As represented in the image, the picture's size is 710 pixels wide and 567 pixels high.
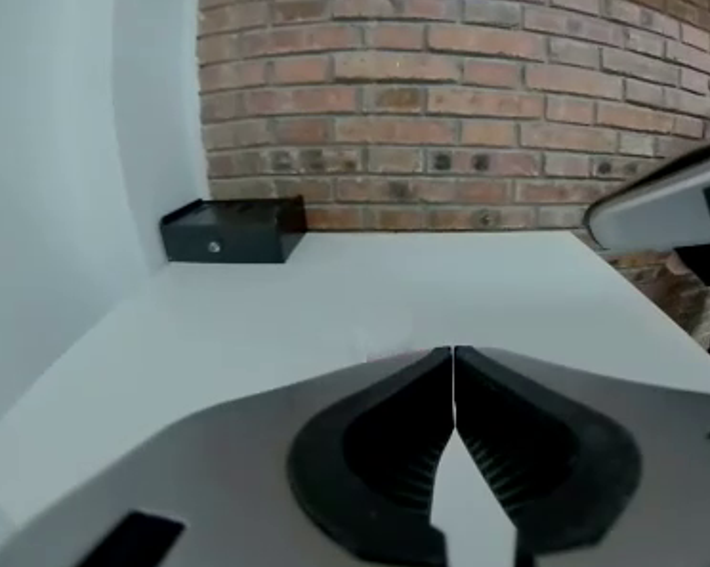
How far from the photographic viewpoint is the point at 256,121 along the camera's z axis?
1.728 feet

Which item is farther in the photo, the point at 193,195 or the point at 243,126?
the point at 193,195

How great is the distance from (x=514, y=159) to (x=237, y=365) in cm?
55.7

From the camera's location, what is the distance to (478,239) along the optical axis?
0.527 meters

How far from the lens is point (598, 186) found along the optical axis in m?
0.445

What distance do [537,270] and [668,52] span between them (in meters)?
0.607

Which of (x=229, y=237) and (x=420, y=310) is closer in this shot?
(x=420, y=310)

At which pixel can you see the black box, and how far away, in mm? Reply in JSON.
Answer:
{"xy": [231, 228], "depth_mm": 492}

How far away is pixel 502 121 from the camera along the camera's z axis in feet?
1.406

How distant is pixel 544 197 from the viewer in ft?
1.599

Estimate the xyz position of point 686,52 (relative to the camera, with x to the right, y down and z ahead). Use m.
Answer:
(0.709, -0.482, 0.217)

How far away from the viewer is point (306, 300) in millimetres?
421

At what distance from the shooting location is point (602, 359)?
243 millimetres

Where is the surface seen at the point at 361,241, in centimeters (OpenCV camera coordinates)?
(1.1, -8.1, 56.7)

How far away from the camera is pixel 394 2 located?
0.359m

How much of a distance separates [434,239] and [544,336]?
30.3 cm

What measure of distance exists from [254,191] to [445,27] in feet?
1.654
